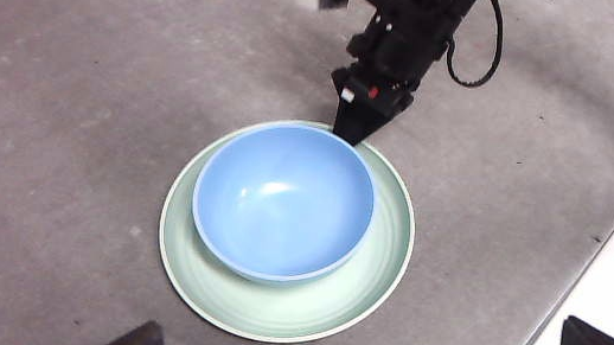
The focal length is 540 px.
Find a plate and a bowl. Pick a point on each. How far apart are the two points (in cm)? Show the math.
Plate: at (378, 275), depth ~ 43.9 cm
Bowl: at (282, 198), depth ~ 47.2 cm
Offset in the image plane ~ 10.5 cm
Depth offset = 47.2 - 43.9 = 3.3 cm
Total distance = sqrt(offset in the image plane**2 + depth offset**2) = sqrt(10.5**2 + 3.3**2) = 11.0 cm
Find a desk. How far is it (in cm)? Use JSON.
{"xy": [95, 61], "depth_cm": 55.9}
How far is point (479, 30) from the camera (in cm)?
68.3
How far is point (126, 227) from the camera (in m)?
0.44
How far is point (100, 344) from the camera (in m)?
0.38
